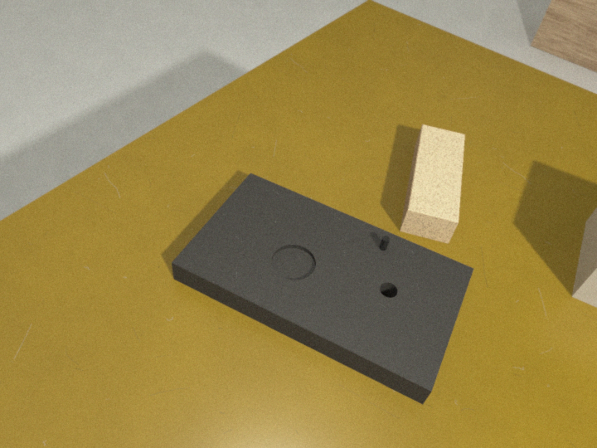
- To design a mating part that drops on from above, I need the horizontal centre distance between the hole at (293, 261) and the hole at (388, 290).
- 0.075 meters
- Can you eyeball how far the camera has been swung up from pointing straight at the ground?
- 42°
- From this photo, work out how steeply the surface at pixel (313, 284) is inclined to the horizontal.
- 0°
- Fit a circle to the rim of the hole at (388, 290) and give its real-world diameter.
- 0.014 meters
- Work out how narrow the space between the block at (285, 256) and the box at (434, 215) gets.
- 0.025 meters
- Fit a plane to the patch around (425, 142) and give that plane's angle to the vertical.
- 90°
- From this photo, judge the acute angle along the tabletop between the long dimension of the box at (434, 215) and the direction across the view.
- 75°
